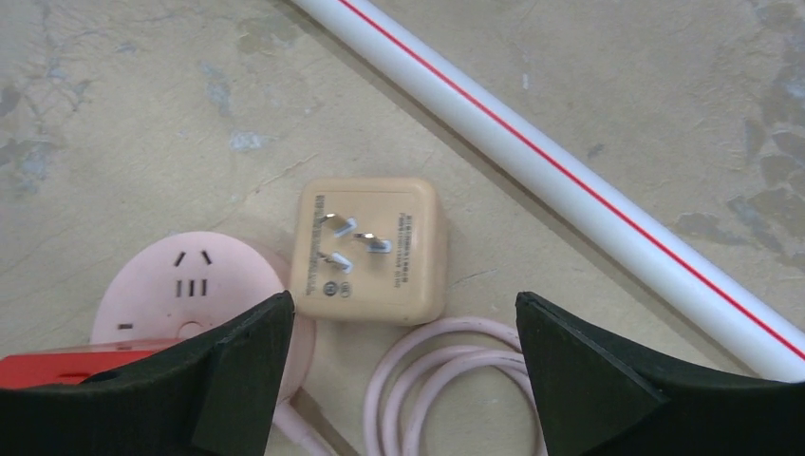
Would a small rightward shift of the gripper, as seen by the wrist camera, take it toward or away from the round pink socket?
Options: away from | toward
away from
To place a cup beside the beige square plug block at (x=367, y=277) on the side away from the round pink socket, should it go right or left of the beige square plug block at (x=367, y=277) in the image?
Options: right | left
right
